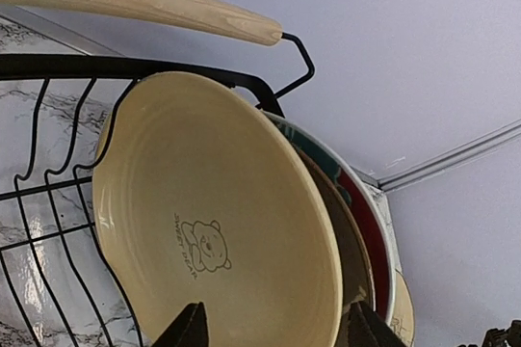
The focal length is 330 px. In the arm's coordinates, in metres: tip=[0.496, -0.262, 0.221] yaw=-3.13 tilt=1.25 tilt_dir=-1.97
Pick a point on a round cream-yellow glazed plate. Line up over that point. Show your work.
Round cream-yellow glazed plate: pixel (216, 230)
Where the gripper would land: (82, 321)
Offset right in the picture ≈ 0.024 m
Offset up in the picture ≈ 0.056 m
Picture right, in the arm's axes = (cos(yaw), sin(yaw)) = (cos(-3.13), sin(-3.13)) = (-1.000, -0.012)
Picture up, in the arm's axes = (-sin(yaw), cos(yaw)) = (0.012, -1.000)
Move = offset right × picture right + offset up × picture up = 0.024 × (-1.000, -0.012) + 0.056 × (0.012, -1.000) = (-0.023, -0.056) m
Target = tip + move = (0.496, -0.262) + (-0.023, -0.056) = (0.473, -0.318) m
Distance to move = √((-0.023)² + (-0.056)²) = 0.061 m
Lined up before the move (within 0.02 m)? 0.061 ≥ 0.02, so no
